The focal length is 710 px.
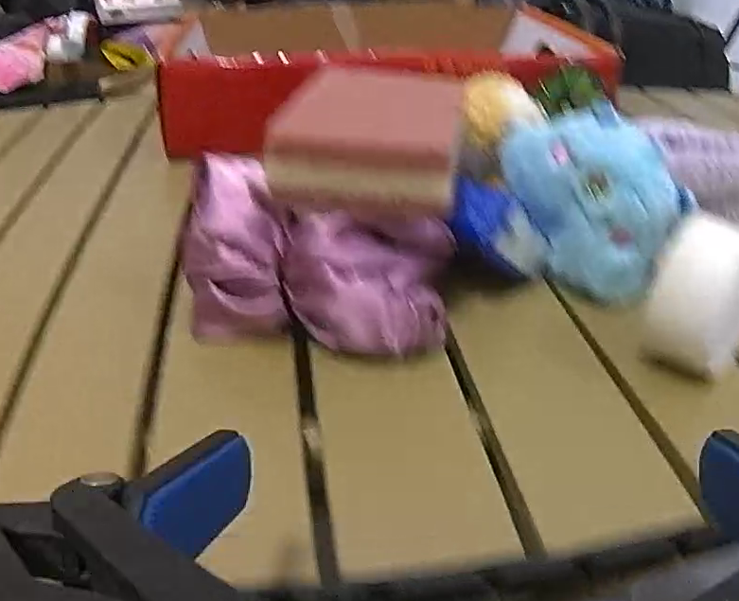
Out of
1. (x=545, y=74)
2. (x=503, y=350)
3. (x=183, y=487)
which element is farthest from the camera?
(x=545, y=74)

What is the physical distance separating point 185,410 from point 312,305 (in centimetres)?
6.3

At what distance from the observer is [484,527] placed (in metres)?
0.203

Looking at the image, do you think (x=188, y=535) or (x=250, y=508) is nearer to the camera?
(x=188, y=535)

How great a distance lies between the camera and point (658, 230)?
0.285 metres

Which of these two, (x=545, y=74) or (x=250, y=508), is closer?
(x=250, y=508)

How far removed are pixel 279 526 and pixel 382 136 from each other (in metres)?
0.141

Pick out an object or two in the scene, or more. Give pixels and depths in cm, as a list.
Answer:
- slatted tan table [9,311]: 31.0 cm
- light blue packet [591,203]: 29.2 cm
- red cardboard box [217,109]: 45.6 cm
- pink-topped box [364,146]: 25.2 cm
- white round tub [710,297]: 23.4 cm

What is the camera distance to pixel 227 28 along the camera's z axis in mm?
641

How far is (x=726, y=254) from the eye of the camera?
23.6 centimetres

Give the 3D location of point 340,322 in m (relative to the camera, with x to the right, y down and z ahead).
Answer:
(-0.011, 0.008, 0.268)

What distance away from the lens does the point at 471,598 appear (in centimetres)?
18.9

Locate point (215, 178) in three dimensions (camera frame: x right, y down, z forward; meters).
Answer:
(-0.062, -0.047, 0.274)

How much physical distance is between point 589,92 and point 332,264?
308 mm

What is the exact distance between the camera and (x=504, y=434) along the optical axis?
23.9cm

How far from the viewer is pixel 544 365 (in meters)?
0.272

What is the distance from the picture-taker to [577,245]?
12.01 inches

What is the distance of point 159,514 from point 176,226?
30.3 cm
